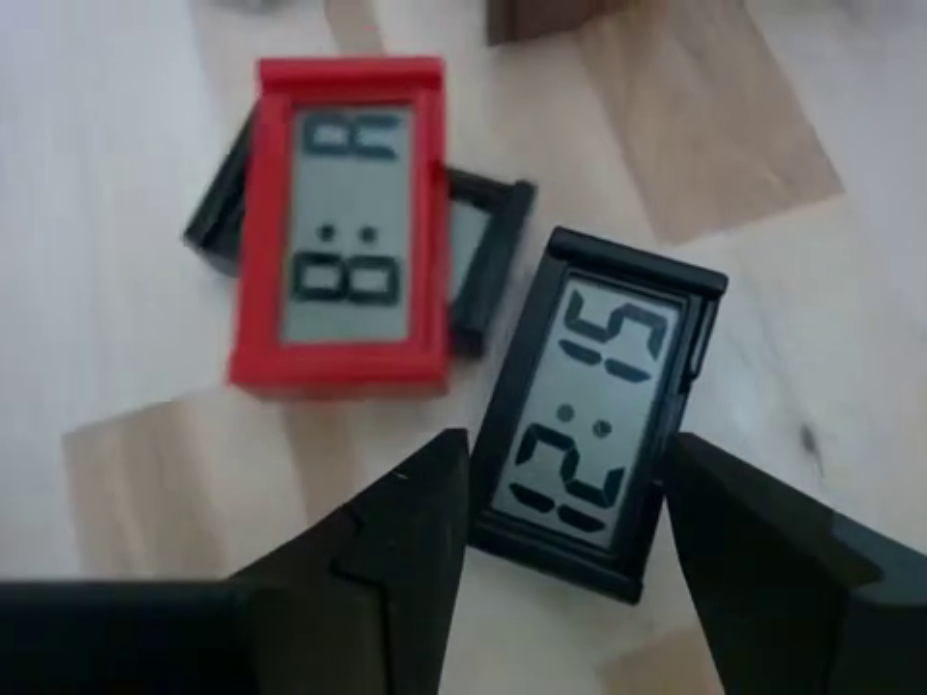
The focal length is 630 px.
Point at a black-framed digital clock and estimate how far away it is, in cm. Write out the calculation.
Pixel: (589, 414)
Edge pixels: (543, 572), (632, 250)
Span in the image = sqrt((632 - 543)**2 + (572 - 250)**2) = 334 px
Real span ~ 6.1 cm
Depth = focal length * real span / span in the image = 630 * 6.1 / 334 = 11.5 cm
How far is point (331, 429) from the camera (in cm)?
12.6
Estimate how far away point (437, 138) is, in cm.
11.3
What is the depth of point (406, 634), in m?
0.068
